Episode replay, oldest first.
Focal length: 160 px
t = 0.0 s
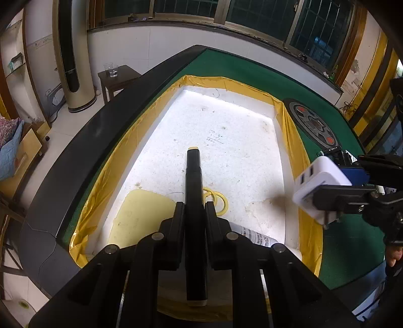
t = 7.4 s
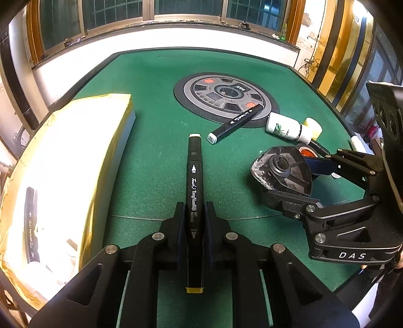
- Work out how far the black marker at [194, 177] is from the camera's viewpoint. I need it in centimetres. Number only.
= 13.4
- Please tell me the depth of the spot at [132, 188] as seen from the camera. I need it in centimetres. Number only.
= 15.1
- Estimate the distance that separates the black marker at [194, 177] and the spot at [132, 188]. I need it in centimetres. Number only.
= 6.8
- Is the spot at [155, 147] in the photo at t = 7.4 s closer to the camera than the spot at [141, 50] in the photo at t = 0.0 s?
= yes
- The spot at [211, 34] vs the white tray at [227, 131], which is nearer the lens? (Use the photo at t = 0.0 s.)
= white tray at [227, 131]
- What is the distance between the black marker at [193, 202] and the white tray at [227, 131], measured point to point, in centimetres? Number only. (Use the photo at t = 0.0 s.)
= 11.7
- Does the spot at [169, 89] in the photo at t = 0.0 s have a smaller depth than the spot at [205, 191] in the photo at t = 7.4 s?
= no
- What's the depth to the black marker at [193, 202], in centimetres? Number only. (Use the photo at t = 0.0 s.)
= 12.0
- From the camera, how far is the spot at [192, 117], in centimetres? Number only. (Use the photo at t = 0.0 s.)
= 20.2
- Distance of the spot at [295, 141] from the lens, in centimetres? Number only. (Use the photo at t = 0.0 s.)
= 16.5
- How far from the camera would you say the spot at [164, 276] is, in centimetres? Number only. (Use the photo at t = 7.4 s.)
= 10.6
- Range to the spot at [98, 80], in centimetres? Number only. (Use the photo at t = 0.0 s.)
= 129.4
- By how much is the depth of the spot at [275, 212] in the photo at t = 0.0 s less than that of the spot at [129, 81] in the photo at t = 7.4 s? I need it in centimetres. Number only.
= 15.3
